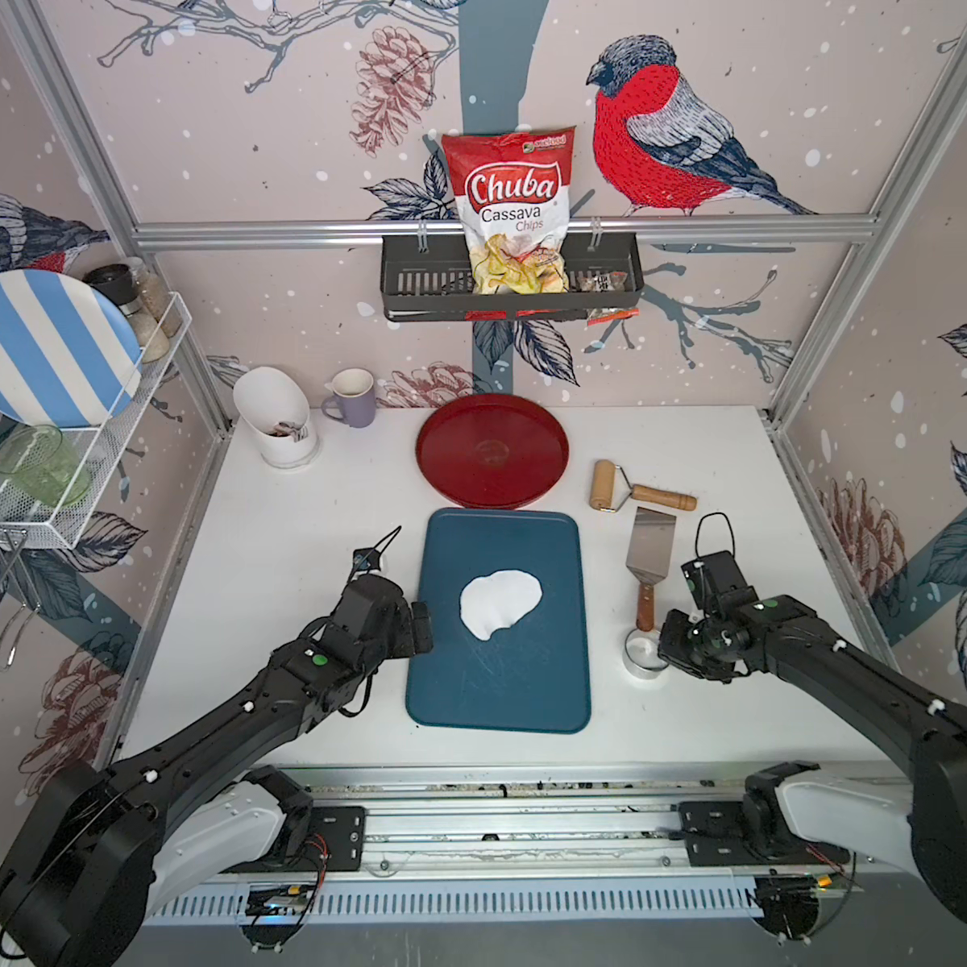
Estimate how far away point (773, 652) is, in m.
0.601
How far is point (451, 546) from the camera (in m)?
1.028
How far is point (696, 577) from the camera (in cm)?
73.1
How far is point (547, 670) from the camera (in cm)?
89.0
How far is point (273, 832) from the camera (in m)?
0.626
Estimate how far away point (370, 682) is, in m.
0.737
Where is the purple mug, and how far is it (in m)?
(352, 400), 1.164 m
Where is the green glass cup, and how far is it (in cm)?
(38, 458), 71.9 cm
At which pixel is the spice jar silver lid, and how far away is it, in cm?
(154, 296), 86.9 cm
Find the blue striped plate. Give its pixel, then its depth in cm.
(45, 349), 74.1 cm
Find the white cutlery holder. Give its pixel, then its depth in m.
(274, 401), 1.099 m
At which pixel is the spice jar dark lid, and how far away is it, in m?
(120, 284), 0.802 m
